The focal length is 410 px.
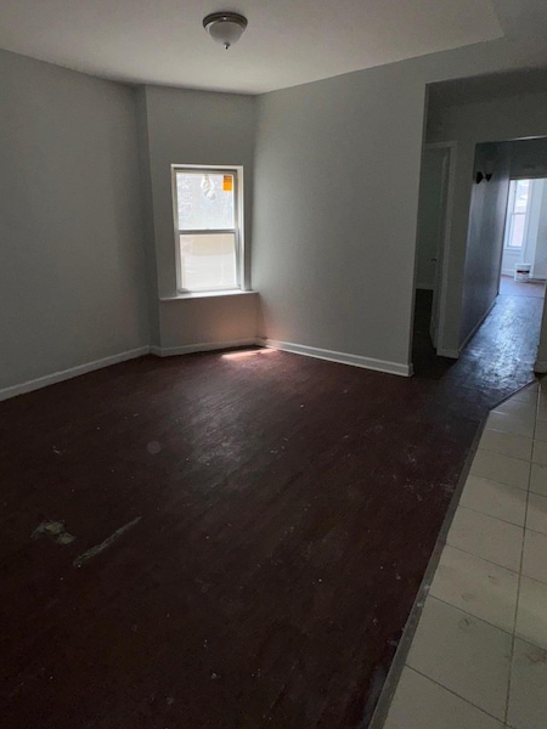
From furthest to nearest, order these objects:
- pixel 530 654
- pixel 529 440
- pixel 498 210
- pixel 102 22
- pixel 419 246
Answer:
pixel 419 246, pixel 498 210, pixel 529 440, pixel 102 22, pixel 530 654

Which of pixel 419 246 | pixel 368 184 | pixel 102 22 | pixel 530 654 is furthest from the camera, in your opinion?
pixel 419 246

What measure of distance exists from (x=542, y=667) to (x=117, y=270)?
12.9 feet

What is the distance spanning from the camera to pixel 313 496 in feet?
7.54

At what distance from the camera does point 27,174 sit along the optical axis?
3025 mm

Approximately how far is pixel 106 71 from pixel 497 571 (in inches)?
168

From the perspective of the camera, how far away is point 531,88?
3.33m

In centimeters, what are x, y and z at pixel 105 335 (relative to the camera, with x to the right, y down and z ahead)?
(-169, -31, 403)

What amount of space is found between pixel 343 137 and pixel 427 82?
79 centimetres

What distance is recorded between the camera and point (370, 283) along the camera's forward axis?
12.7 feet

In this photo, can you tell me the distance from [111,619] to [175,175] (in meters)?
3.70

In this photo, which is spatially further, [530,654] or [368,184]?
[368,184]

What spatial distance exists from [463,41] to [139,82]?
2.71 meters

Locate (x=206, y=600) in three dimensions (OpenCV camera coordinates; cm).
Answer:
(-27, 89, 172)

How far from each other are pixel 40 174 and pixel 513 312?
6362 millimetres

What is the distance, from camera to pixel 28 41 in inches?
99.9

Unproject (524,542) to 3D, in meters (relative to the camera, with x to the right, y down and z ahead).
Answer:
(1.09, 0.76, 2.01)

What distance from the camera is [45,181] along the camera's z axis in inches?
125

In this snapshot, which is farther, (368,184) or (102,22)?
(368,184)

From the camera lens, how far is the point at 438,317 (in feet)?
15.1

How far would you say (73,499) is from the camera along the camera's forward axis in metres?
2.23

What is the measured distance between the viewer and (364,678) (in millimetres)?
1476

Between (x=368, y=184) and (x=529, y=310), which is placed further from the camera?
(x=529, y=310)
